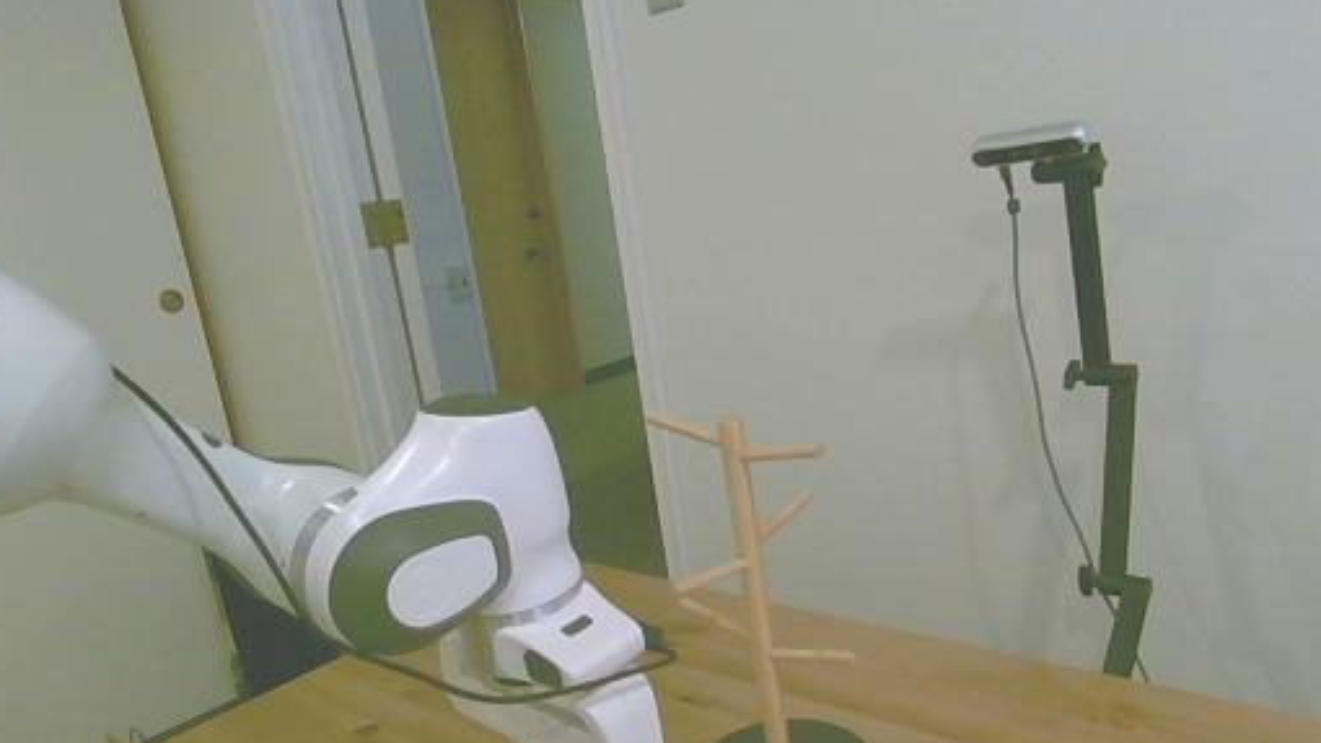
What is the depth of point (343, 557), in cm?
54.9
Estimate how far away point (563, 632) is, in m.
0.642
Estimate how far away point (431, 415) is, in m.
0.613
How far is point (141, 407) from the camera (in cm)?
55.2
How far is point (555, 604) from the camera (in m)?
0.647
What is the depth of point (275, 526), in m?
0.604
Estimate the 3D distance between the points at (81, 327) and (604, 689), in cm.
34.7
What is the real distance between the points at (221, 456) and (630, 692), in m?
0.284
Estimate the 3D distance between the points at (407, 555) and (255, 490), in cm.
13.3
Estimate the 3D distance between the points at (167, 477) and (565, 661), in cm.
25.1
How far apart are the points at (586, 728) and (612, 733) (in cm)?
3.4
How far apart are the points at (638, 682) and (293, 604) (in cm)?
21.2
